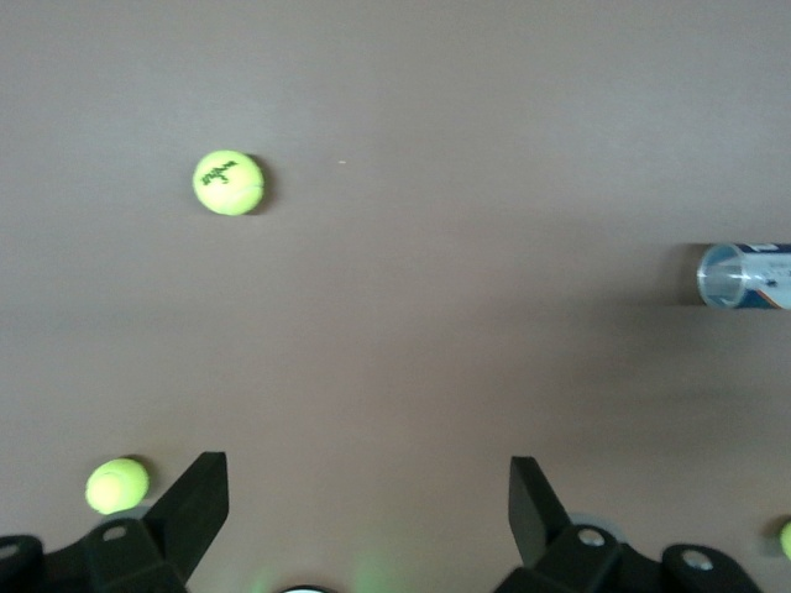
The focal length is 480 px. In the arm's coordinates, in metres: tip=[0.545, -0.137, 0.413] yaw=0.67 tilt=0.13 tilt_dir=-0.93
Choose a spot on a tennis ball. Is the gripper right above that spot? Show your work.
Tennis ball: at (226, 179)
Spot straight below the gripper: (391, 277)
Offset right in the picture ≈ -0.165 m
Offset up in the picture ≈ 0.115 m
Picture right, in the arm's axes = (cos(yaw), sin(yaw)) = (cos(0.67), sin(0.67)) = (0.784, 0.621)
Picture up, in the arm's axes = (-sin(yaw), cos(yaw)) = (-0.621, 0.784)
Move = offset right × picture right + offset up × picture up = -0.165 × (0.784, 0.621) + 0.115 × (-0.621, 0.784) = (-0.201, -0.012) m
New position = tip + move = (0.545, -0.137) + (-0.201, -0.012) = (0.344, -0.149) m
Length of the move = √((-0.201)² + (-0.012)²) = 0.201 m
Lined up (within 0.02 m)? 0.201 ≥ 0.02, so no
